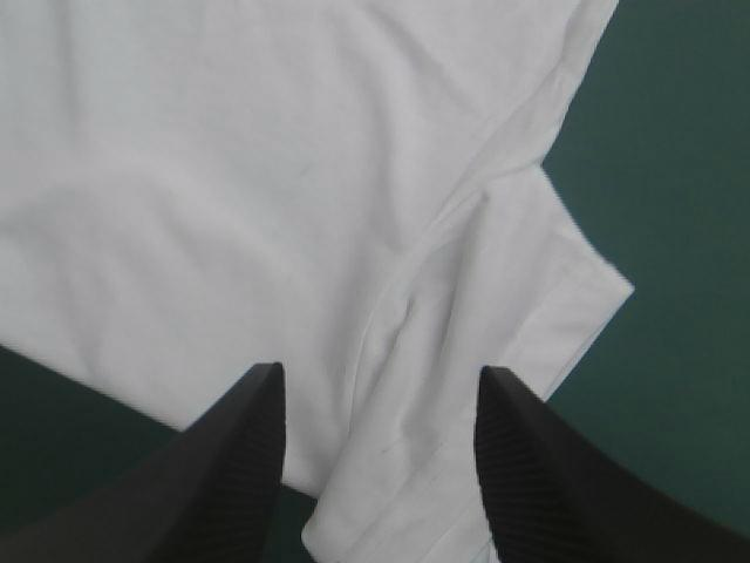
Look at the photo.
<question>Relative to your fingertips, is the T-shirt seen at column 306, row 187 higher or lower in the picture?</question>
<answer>Higher.</answer>
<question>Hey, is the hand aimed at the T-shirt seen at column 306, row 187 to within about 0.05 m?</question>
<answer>Yep.</answer>
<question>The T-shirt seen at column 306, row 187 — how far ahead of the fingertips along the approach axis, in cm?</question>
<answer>14 cm.</answer>
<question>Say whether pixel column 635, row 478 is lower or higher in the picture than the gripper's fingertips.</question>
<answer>Lower.</answer>
